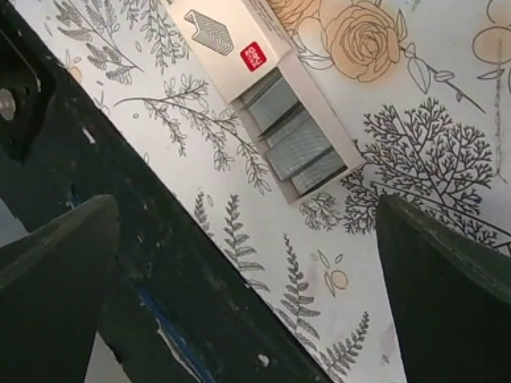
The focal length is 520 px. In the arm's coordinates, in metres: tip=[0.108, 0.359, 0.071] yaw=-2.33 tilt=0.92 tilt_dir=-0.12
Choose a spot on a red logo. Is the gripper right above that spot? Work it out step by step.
Red logo: at (252, 56)
Where the gripper would land: (333, 174)
Error right in the image ≈ -0.025 m
Error up in the image ≈ 0.042 m
Image right, in the arm's axes = (cos(yaw), sin(yaw)) = (cos(-2.33), sin(-2.33)) = (-0.688, -0.725)
Image up, in the arm's axes = (-sin(yaw), cos(yaw)) = (0.725, -0.688)
Move = error right · image right + error up · image up = -0.025 · (-0.688, -0.725) + 0.042 · (0.725, -0.688) = (0.048, -0.011) m
Goal = tip + move = (0.108, 0.359) + (0.048, -0.011) = (0.156, 0.348) m
Distance to move = √(0.048² + (-0.011)²) = 0.049 m
Lined up (within 0.02 m)? 0.049 ≥ 0.02, so no
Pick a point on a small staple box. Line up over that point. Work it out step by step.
Small staple box: at (214, 3)
Where the gripper would land: (333, 174)
Error right in the image ≈ -0.040 m
Error up in the image ≈ 0.061 m
Image right, in the arm's axes = (cos(yaw), sin(yaw)) = (cos(-2.33), sin(-2.33)) = (-0.688, -0.725)
Image up, in the arm's axes = (-sin(yaw), cos(yaw)) = (0.725, -0.688)
Move = error right · image right + error up · image up = -0.040 · (-0.688, -0.725) + 0.061 · (0.725, -0.688) = (0.072, -0.013) m
Goal = tip + move = (0.108, 0.359) + (0.072, -0.013) = (0.180, 0.346) m
Distance to move = √(0.072² + (-0.013)²) = 0.073 m
Lined up before moving (within 0.02 m)? 0.073 ≥ 0.02, so no
